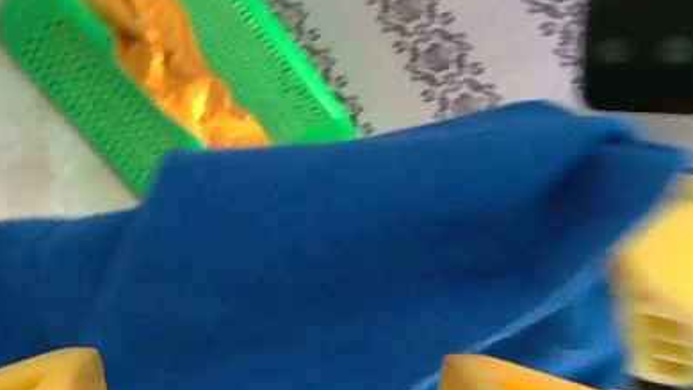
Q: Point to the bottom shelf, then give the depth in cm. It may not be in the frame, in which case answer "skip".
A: skip
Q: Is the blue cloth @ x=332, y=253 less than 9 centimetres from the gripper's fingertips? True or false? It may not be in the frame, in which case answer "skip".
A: True.
